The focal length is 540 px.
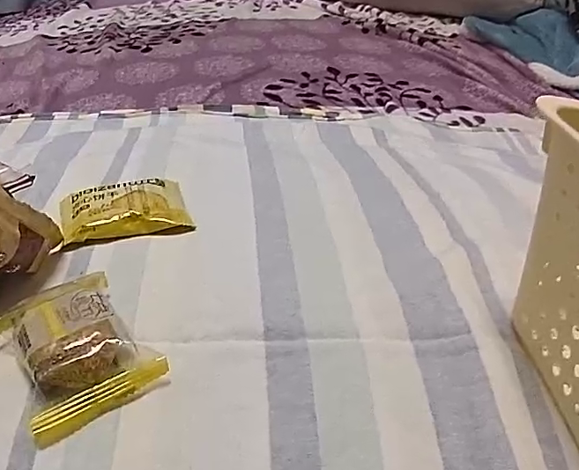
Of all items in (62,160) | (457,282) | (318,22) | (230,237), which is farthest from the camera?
(318,22)

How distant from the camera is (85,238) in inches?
11.01

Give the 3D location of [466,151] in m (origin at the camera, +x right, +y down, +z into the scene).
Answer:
(0.159, -0.079, 0.465)

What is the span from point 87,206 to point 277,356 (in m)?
0.148

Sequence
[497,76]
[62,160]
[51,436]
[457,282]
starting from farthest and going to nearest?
[497,76] > [62,160] > [457,282] > [51,436]

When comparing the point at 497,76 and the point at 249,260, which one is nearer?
the point at 249,260

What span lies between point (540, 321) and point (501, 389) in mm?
35

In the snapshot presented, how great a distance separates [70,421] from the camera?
0.179m

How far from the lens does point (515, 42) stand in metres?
1.079

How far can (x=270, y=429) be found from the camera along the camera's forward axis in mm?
188

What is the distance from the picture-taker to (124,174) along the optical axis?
14.30 inches

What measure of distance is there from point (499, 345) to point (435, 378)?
42 mm

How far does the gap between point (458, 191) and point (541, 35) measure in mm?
976

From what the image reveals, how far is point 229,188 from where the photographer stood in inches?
13.59

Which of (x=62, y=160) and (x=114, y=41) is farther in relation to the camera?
(x=114, y=41)

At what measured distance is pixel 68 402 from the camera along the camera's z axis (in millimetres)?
185

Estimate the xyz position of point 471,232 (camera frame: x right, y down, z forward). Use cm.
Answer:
(10.9, -0.6, 31.5)

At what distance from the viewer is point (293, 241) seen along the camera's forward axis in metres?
0.293

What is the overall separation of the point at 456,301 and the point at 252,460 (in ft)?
0.432

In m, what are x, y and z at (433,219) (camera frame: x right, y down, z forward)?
(0.088, -0.012, 0.326)

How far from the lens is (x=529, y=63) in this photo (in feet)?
3.288

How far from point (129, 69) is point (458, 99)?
49.9 centimetres

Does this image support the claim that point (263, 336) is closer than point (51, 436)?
No
